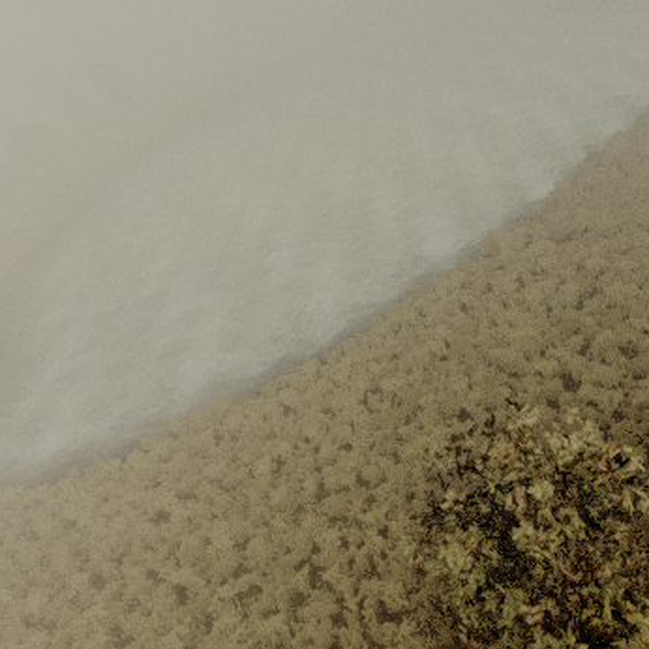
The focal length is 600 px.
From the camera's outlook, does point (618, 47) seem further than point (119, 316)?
Yes

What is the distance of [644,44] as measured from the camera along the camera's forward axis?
3445 cm

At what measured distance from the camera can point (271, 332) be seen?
862 inches

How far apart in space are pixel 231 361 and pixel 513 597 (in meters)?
14.4

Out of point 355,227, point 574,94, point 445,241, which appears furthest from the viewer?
point 574,94

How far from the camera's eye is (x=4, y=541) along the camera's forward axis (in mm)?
17043

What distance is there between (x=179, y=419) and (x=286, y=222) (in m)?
13.8

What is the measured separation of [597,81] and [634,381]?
83.0ft

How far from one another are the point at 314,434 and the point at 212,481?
2.91 m

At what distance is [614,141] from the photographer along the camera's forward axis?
23.7m

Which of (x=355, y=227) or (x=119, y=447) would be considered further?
(x=355, y=227)

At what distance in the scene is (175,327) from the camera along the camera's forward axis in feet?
80.7

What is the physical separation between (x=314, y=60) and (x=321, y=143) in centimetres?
2792

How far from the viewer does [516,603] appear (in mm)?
8061

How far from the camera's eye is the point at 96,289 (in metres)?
30.1

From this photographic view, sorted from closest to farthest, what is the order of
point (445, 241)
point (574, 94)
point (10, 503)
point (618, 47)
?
point (10, 503), point (445, 241), point (574, 94), point (618, 47)

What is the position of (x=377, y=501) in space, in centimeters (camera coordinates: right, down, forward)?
(125, 384, 1359)

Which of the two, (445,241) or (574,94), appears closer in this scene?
(445,241)
